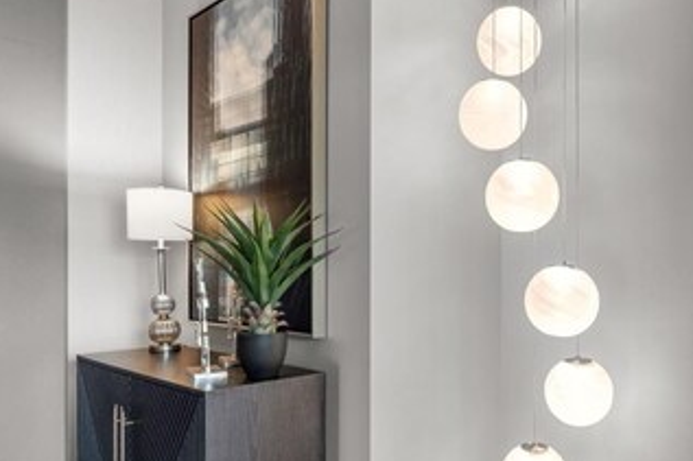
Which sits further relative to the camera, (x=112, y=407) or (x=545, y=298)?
(x=112, y=407)

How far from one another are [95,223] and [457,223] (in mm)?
1725

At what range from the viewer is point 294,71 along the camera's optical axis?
2.34 m

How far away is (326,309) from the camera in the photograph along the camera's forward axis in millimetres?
2158

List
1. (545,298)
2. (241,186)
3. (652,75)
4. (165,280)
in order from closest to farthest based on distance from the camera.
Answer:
(545,298) → (652,75) → (241,186) → (165,280)

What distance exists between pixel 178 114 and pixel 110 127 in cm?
31

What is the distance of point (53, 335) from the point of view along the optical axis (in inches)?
109

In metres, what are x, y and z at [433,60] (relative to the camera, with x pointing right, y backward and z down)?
(0.35, -2.28, -0.63)

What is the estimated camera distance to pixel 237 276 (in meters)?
2.08

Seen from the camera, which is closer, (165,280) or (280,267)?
(280,267)

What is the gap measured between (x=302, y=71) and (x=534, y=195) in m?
1.05

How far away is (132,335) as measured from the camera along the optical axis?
3.11 meters

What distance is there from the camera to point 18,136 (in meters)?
2.76

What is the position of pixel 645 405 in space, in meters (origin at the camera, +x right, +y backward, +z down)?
(1.08, -1.96, 0.63)

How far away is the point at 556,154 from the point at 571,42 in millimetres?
436

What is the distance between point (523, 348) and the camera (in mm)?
2377

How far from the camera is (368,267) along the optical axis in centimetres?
200

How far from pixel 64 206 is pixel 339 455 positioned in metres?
1.65

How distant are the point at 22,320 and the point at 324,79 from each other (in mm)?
1597

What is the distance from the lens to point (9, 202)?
271cm

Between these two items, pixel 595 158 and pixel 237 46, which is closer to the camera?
pixel 595 158

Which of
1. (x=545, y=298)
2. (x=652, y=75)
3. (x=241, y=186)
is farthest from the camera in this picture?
(x=241, y=186)

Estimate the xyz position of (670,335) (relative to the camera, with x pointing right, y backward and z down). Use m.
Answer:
(1.13, -1.90, 0.36)
